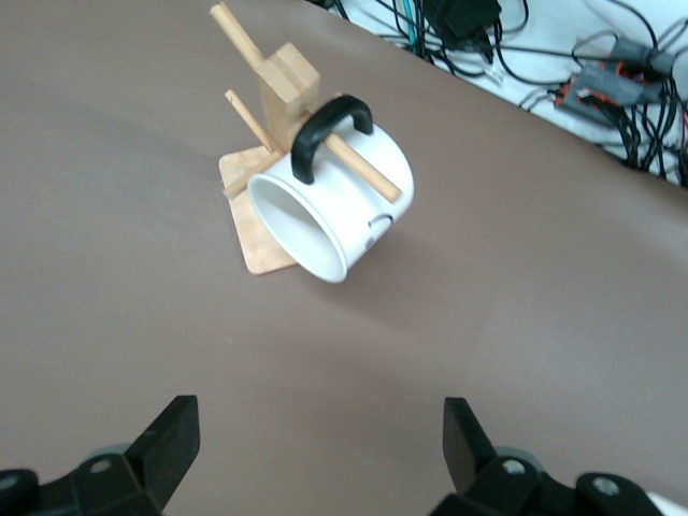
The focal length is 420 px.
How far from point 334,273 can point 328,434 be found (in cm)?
32.6

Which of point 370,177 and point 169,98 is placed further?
point 169,98

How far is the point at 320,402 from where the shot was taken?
0.55 metres

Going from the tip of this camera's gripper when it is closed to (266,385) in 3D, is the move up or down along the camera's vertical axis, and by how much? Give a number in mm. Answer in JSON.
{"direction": "down", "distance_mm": 97}

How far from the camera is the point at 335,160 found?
10.60 inches

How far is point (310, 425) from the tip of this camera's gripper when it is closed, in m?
0.41

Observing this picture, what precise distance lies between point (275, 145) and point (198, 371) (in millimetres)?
337

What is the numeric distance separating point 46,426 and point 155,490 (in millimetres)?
514

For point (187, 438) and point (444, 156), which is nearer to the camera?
point (187, 438)

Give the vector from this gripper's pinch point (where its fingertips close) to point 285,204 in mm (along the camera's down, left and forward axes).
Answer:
(-107, 38, 158)

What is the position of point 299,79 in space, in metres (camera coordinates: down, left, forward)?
(-0.098, 0.026, 0.221)

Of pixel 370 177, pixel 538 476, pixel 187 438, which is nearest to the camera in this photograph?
pixel 538 476

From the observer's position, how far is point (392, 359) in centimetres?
56.1

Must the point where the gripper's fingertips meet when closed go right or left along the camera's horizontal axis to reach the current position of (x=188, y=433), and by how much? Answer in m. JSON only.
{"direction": "left", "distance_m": 0.044}

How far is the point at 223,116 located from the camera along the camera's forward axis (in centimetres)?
55.6

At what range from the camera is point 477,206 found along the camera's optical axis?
0.59 meters

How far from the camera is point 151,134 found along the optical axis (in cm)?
54.4

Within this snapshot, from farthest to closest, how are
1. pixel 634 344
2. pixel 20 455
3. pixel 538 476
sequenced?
pixel 634 344 > pixel 20 455 > pixel 538 476

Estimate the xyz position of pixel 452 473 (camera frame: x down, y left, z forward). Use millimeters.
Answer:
(71, -35, 139)

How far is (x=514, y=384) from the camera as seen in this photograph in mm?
578

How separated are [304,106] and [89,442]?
0.51 m

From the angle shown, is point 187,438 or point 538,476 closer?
point 538,476

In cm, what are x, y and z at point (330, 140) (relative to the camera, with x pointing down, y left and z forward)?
(-7.2, 1.0, 24.4)

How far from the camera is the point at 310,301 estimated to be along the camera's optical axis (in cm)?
55.3

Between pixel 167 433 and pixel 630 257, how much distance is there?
682 mm

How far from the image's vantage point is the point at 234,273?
545mm

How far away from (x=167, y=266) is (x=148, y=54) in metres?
0.28
